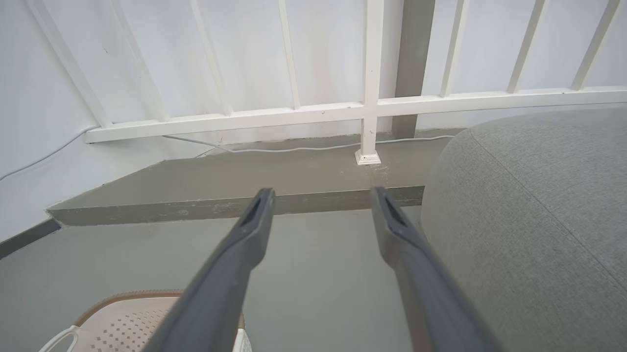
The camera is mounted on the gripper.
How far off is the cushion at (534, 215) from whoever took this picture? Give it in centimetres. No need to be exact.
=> 24
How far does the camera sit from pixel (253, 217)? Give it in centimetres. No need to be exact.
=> 9
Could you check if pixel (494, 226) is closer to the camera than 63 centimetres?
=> yes
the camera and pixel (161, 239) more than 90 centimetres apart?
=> no
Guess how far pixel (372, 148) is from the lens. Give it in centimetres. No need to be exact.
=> 73
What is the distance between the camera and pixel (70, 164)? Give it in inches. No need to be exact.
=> 28
